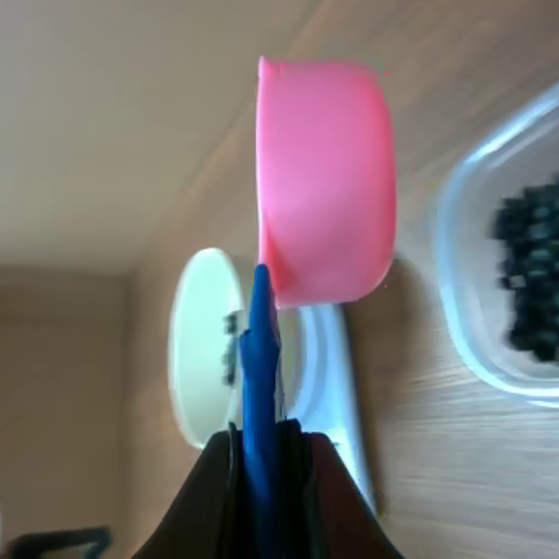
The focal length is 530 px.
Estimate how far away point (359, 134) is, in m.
0.130
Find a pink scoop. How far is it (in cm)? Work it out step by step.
Location: (325, 160)
Endpoints: (322, 62), (329, 301)
Size in the image = √((329 - 322)² + (301 - 62)²) = 239 px
Physical size ≈ 6.3 cm
Depth = focal length × physical size / size in the image = 530 × 6.3 / 239 = 14.0 cm
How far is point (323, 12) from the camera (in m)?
0.510
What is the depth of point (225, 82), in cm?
62.6
